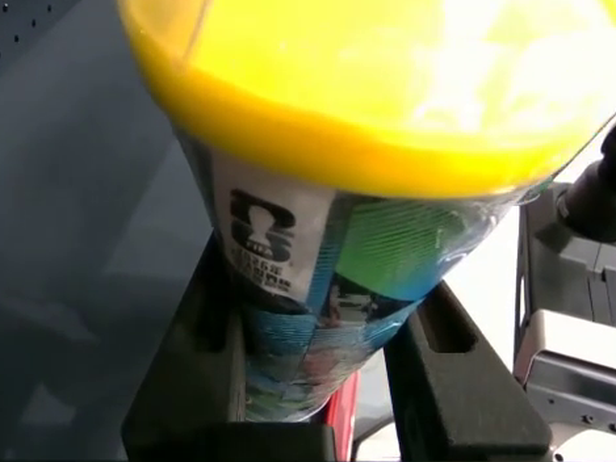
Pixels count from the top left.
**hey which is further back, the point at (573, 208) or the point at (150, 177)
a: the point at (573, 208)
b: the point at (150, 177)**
a

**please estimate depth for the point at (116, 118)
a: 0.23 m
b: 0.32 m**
b

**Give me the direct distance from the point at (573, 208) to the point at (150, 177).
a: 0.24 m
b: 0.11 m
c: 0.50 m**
c

